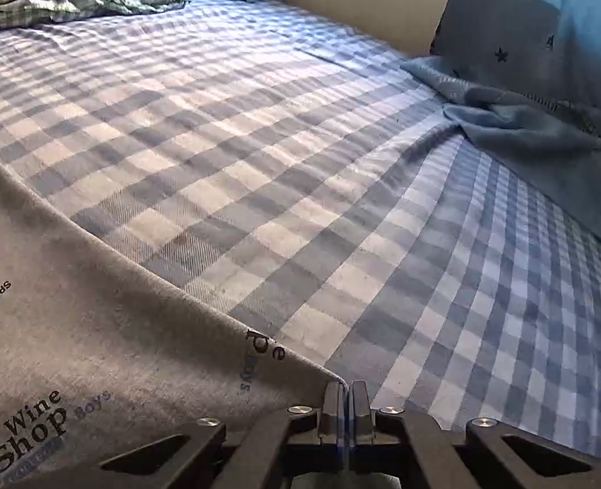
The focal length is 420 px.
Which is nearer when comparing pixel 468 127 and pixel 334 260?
pixel 334 260

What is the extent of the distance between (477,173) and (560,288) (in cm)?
18.9

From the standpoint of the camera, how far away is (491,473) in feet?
0.211

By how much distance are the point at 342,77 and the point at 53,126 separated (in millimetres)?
432

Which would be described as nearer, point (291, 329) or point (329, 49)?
point (291, 329)

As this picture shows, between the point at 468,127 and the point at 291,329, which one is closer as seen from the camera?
the point at 291,329

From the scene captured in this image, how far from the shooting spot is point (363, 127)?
0.485 m

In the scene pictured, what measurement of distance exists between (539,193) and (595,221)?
11.0 cm

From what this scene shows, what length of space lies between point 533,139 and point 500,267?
0.350 meters

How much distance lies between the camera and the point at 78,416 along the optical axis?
0.126 metres

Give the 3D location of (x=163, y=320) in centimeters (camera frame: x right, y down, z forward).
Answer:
(-5.4, 2.8, 15.9)

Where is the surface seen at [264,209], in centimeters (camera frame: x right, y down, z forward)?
(-2.7, -2.6, 31.3)

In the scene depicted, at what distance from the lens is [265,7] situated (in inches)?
35.49

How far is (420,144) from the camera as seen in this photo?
0.486m

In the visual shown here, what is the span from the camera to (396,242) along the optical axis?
0.327 metres

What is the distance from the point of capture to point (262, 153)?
0.372 metres

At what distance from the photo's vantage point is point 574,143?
597 mm
